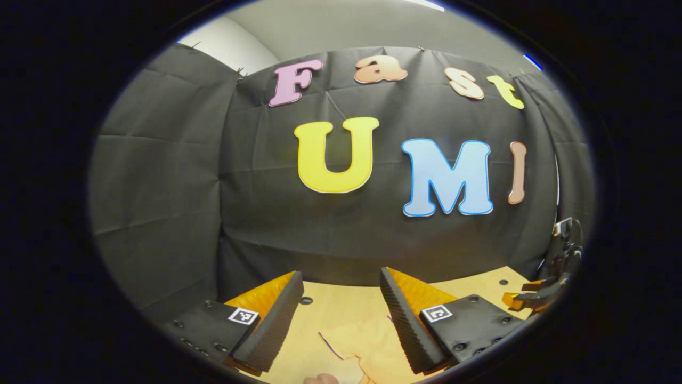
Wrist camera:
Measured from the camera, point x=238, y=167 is 80.2 cm away.
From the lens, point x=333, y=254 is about 67.5 cm away.
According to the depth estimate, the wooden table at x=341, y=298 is 56.1 cm from the camera.
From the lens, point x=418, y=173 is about 62.4 cm away.
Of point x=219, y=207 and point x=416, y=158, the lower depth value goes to point x=416, y=158.
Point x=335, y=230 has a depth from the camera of 67.9 cm.
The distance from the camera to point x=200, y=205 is 67.6 cm.
